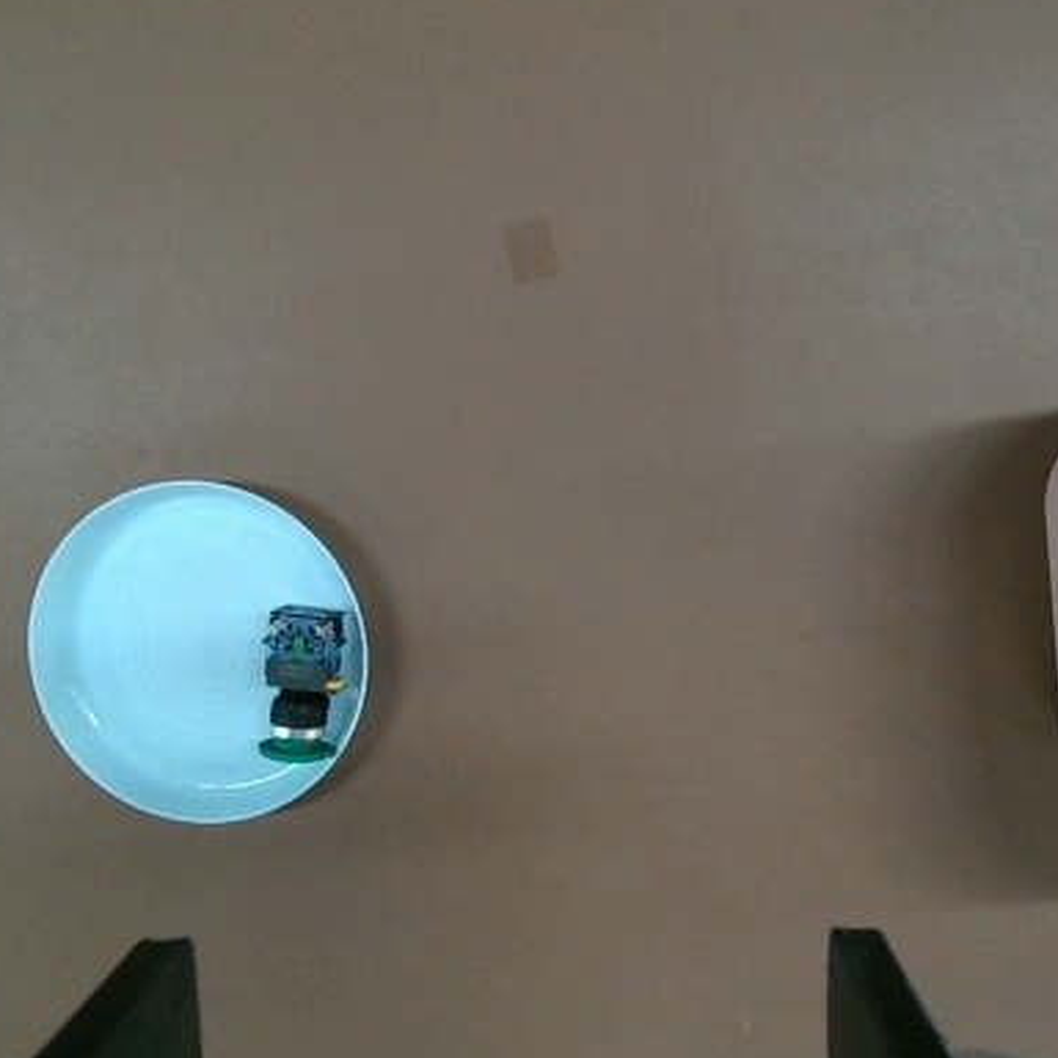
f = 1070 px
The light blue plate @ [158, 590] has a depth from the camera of 23 in.
